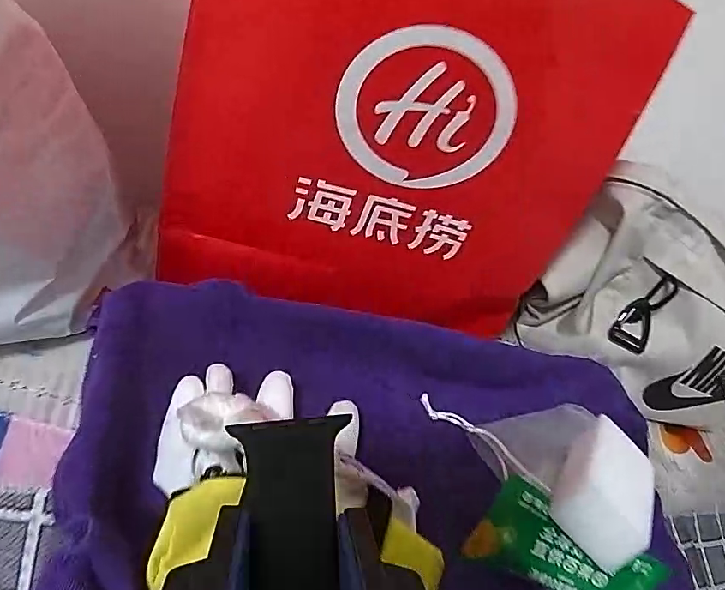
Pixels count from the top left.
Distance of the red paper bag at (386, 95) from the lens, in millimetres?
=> 231 millimeters
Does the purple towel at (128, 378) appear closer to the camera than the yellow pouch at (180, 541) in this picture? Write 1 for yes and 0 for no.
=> 0
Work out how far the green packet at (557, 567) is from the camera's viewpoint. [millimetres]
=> 238 millimeters
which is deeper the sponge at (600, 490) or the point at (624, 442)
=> The point at (624, 442)
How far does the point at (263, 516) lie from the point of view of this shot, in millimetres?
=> 115 millimeters
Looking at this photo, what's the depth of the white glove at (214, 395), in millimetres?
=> 213 millimeters
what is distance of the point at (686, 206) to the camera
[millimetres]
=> 310 millimeters
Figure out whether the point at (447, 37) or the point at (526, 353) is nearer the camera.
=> The point at (447, 37)
